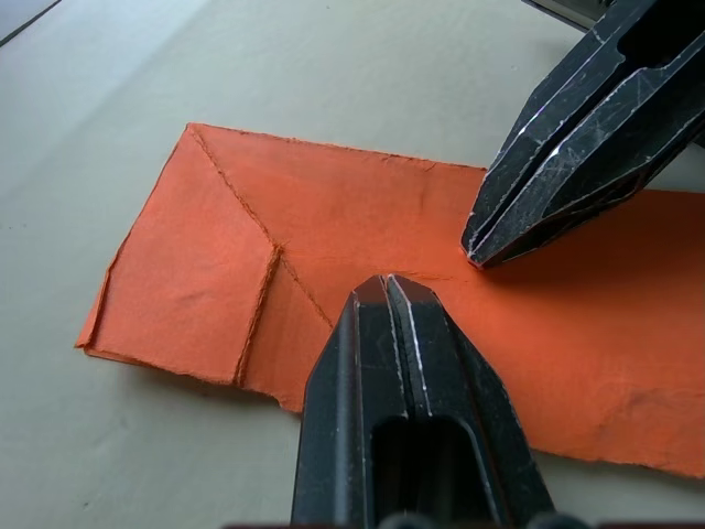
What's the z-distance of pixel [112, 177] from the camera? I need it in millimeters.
118 mm
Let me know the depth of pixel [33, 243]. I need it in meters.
0.108 m
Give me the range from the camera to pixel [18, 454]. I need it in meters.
0.086 m
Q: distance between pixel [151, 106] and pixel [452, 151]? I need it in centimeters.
9.3 cm
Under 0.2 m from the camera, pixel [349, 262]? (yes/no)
Yes
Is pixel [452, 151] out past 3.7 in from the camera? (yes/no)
Yes
